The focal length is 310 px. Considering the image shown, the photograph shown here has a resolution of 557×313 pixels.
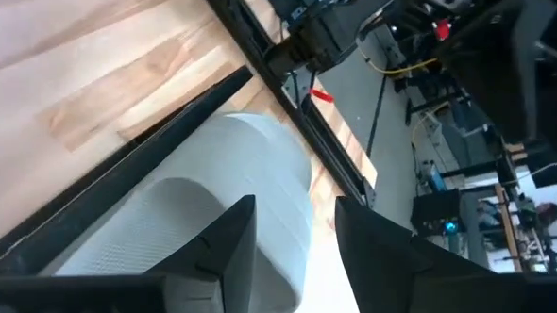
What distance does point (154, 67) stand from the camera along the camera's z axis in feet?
1.245

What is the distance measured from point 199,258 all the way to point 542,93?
18.6cm

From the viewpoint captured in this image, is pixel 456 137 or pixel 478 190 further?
pixel 456 137

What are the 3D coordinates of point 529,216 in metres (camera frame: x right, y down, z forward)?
(2.558, 0.612, 3.141)

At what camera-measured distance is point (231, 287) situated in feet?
0.222

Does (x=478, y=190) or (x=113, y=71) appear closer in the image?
(x=113, y=71)

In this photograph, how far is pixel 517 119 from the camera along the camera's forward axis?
0.537 feet

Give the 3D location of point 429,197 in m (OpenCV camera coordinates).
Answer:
(1.686, 0.460, 3.450)

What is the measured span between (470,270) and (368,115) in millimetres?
3353

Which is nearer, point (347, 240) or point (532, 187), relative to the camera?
point (347, 240)

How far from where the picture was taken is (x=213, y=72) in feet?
1.504

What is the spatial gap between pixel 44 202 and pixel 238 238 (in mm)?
263

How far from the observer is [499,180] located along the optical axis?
3.457 meters

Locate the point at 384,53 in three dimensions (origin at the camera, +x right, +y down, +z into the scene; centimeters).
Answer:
(148.0, -144.2, 428.7)

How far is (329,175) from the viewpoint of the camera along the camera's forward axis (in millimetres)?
624

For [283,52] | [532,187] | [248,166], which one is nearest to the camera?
[248,166]

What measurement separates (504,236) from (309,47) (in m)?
3.420

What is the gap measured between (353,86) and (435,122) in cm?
217.0

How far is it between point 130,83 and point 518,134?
1.174 ft

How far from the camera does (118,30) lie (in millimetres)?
356

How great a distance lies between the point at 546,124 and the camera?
15.6cm

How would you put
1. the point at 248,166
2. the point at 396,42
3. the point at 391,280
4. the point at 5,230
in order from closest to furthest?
the point at 391,280
the point at 248,166
the point at 5,230
the point at 396,42

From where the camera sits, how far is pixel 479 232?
3.088m
